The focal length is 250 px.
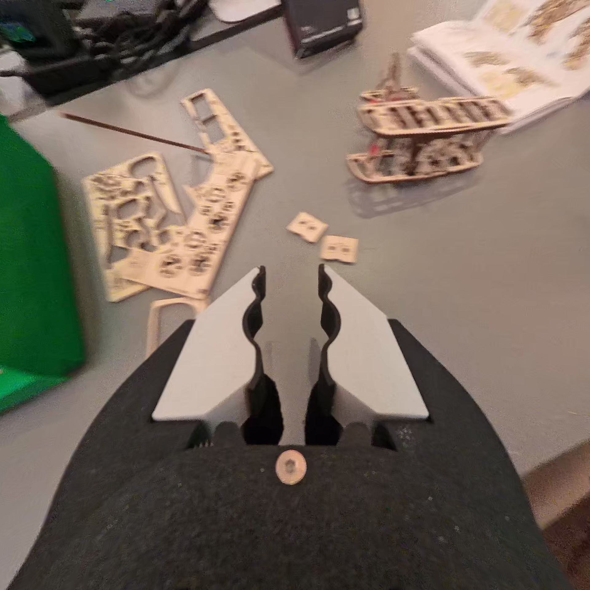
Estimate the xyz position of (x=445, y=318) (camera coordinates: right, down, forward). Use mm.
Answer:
(122, 19, 202)

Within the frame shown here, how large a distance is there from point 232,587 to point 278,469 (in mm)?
17

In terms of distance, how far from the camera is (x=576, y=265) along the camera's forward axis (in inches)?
8.07

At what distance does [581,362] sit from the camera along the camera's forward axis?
182 mm

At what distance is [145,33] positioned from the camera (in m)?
0.341

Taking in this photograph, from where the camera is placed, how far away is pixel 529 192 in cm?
23.1

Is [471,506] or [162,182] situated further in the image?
[162,182]

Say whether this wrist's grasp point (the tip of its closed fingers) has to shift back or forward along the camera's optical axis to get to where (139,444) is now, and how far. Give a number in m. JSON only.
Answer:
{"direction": "back", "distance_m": 0.096}

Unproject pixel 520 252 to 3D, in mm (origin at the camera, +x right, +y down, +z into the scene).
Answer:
(194, -37, 213)

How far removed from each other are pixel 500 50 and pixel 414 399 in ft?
1.378

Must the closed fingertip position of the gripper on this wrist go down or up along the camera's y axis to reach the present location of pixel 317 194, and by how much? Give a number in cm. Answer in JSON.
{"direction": "up", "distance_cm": 8.8}

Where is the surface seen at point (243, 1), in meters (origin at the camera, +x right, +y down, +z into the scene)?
(-0.077, -0.442, 0.373)

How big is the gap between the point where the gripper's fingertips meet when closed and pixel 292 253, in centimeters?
8.5

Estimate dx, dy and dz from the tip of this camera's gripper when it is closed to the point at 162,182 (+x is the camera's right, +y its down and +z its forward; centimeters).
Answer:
(-14.6, -11.0, 12.1)

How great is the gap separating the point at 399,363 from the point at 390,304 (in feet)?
0.464

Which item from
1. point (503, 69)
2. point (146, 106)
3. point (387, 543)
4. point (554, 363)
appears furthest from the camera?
point (146, 106)

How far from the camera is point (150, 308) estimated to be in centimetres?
23.1

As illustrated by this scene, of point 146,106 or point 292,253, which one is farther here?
point 146,106

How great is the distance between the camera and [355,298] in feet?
0.352

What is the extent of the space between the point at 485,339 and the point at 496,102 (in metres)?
0.203

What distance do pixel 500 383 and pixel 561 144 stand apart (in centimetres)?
24.7

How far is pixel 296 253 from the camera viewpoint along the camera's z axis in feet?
0.768

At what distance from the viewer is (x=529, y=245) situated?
0.214 m

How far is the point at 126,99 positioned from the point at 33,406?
376 millimetres

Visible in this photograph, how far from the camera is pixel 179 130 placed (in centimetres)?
30.2

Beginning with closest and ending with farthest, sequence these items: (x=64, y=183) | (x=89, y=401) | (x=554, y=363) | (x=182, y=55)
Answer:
(x=554, y=363)
(x=89, y=401)
(x=64, y=183)
(x=182, y=55)

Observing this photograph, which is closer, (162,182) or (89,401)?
(89,401)
